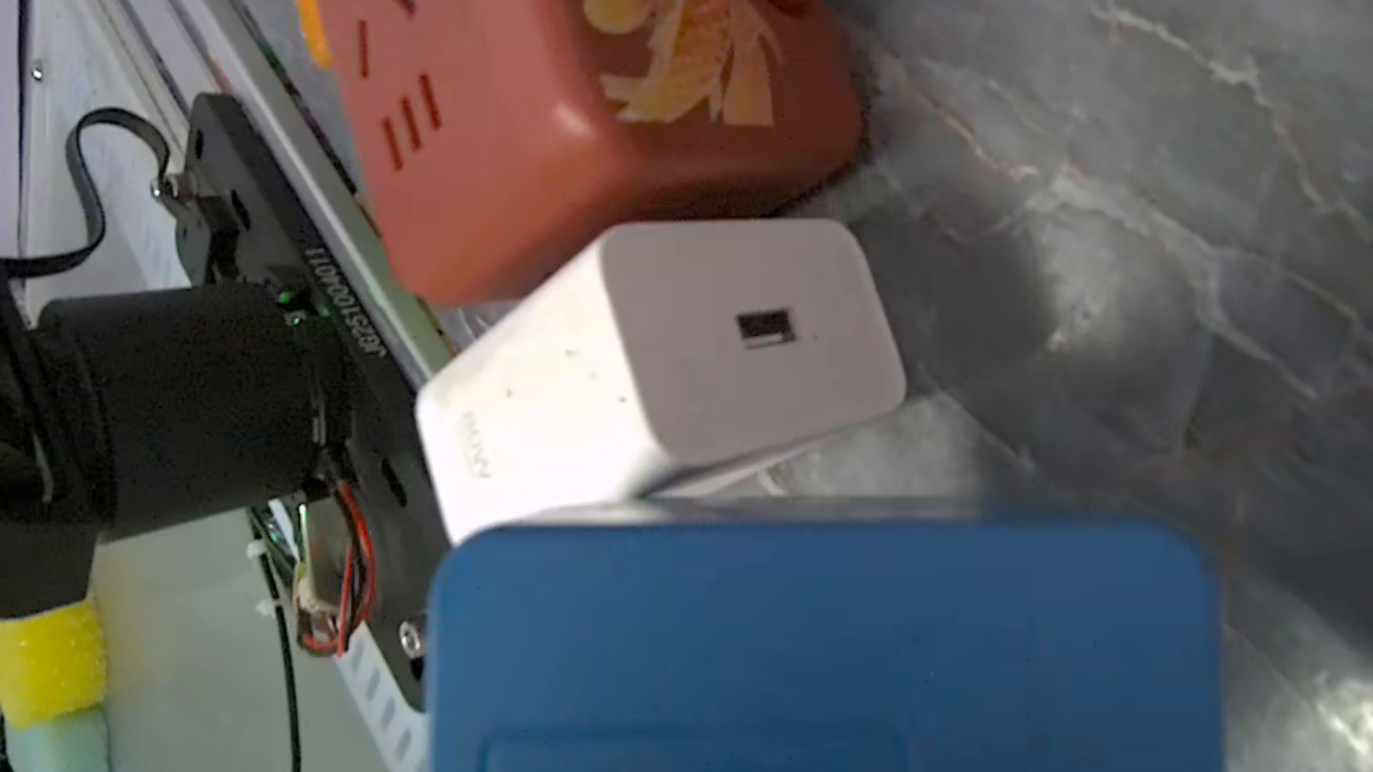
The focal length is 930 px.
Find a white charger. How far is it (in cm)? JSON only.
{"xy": [698, 347], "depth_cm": 12.2}
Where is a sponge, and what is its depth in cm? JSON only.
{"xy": [44, 653], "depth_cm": 50.8}
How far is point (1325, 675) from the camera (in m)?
0.118
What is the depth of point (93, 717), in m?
0.547
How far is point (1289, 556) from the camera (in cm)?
11.8
